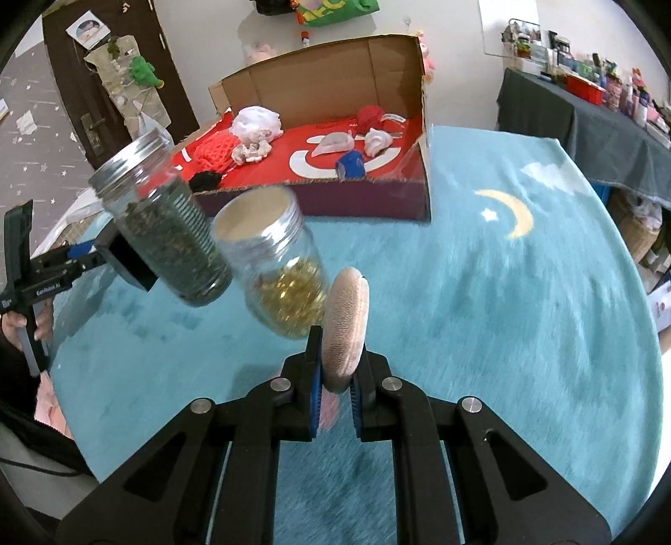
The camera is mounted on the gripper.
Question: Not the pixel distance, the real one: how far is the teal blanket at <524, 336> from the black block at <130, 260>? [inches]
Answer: 12.0

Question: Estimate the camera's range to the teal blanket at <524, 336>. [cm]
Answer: 11.2

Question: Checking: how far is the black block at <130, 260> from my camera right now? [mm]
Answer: 185

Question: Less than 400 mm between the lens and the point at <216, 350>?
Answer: yes

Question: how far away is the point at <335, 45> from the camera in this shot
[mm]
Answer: 276

